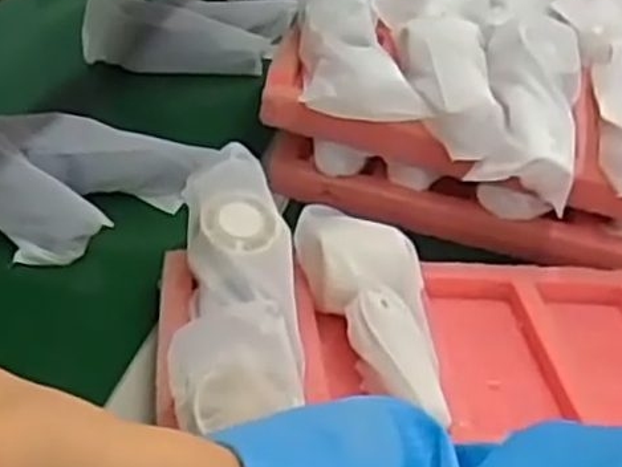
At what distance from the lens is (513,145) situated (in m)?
0.655

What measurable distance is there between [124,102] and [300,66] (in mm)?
247

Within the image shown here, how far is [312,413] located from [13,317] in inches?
11.36

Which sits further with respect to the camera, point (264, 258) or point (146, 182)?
point (146, 182)

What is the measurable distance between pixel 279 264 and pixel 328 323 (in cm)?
6.4

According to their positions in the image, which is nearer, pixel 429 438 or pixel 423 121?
pixel 429 438

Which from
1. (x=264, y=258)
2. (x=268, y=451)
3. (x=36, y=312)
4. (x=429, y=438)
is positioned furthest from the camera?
(x=36, y=312)

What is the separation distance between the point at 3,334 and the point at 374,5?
1.394 ft

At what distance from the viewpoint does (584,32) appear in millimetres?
756

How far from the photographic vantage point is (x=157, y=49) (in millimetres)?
873

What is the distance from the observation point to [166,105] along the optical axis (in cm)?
92.6

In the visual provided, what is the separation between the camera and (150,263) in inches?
28.59

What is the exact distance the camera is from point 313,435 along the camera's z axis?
1.294 ft

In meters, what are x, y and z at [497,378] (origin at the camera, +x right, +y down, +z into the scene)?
(0.119, 0.092, 0.603)

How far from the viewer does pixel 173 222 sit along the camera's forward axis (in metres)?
0.725

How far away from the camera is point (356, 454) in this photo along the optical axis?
37.5cm

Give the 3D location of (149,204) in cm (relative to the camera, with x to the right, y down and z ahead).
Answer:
(-13.4, -2.3, 71.8)

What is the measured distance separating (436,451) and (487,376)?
205 mm

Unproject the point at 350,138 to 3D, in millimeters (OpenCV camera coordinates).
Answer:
(30, -74, 690)

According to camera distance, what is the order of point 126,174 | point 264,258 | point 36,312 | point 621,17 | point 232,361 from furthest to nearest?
1. point 621,17
2. point 126,174
3. point 36,312
4. point 264,258
5. point 232,361

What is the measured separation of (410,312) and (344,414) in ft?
0.502

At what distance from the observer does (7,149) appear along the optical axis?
648 millimetres
